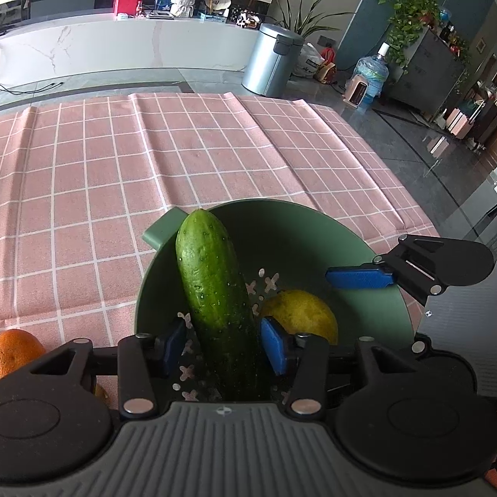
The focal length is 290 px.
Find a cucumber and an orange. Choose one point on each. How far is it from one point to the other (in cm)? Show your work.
Cucumber: at (214, 290), depth: about 15.6 cm
Orange: at (15, 351), depth: about 14.3 cm
Difference in the image plane: about 13.9 cm
Depth difference = 15.6 - 14.3 = 1.3 cm
Straight-line distance = sqrt(difference in the image plane^2 + depth difference^2) = sqrt(13.9^2 + 1.3^2) = 14.0 cm
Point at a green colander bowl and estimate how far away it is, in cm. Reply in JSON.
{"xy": [298, 237], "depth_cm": 22.6}
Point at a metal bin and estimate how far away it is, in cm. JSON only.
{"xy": [273, 57], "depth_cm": 117.6}
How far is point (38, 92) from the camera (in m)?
1.002
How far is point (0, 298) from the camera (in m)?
0.186
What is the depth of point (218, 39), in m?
1.281
